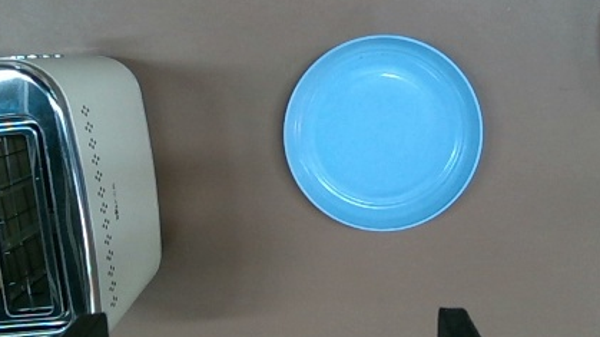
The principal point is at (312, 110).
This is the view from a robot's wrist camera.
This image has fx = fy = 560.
Report the vector from the camera to the toaster as three numbers in centimetres, with axes x right, y down, z forward.
(-16.9, 6.8, 46.0)
